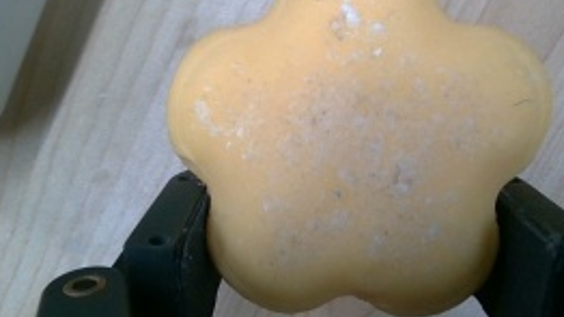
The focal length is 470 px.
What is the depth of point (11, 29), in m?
0.106
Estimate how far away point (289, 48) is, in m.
0.063
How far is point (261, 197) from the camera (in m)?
0.067
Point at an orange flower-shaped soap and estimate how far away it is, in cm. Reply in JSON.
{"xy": [360, 108], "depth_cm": 6.3}
